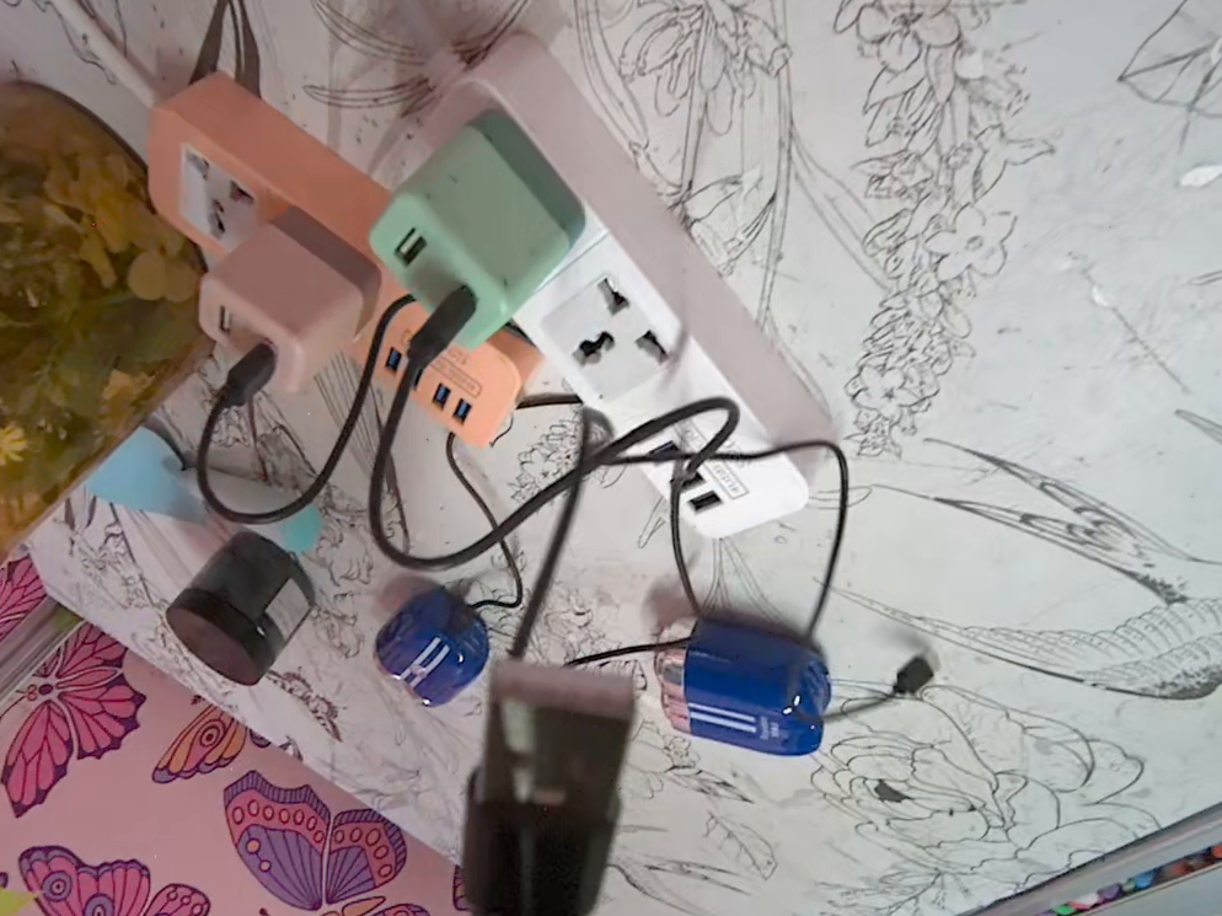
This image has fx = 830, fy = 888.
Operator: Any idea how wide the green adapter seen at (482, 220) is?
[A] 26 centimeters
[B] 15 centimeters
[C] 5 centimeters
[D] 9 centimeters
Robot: [C] 5 centimeters
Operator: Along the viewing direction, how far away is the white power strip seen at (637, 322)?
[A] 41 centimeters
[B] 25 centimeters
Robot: [B] 25 centimeters
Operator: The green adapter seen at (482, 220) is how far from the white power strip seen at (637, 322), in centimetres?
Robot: 6 centimeters
